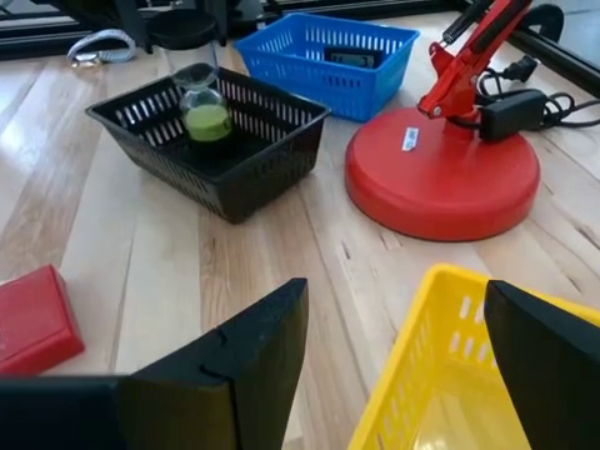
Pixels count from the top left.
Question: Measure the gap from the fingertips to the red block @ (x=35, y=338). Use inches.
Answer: Approximately 8.1in.

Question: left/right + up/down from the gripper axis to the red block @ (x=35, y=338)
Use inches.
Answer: 6.9in to the left, 2.7in down.

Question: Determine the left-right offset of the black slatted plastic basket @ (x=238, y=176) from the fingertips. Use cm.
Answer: 8.6cm to the left.

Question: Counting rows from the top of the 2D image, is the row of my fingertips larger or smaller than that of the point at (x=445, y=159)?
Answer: Larger.

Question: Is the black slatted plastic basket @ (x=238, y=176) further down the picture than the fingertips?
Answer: No.

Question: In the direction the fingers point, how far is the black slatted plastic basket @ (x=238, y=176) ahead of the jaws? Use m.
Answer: Approximately 0.149m.

